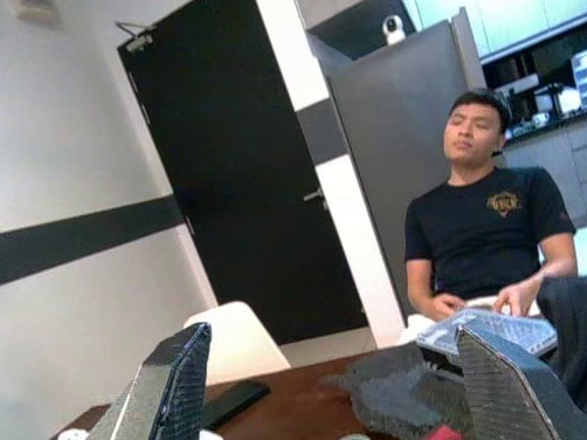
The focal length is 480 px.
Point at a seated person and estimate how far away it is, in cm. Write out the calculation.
Pixel: (488, 241)
Edge pixels: (407, 208), (562, 198)
Size in pixels = sqrt((562 - 407)^2 + (208 - 198)^2) = 155 px
Physical size: about 39.9 cm
Distance from the camera = focal length * physical size / size in pixels = 480 * 39.9 / 155 = 123.6 cm
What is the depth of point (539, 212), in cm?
118.9
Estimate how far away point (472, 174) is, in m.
1.282
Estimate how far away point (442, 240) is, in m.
1.298
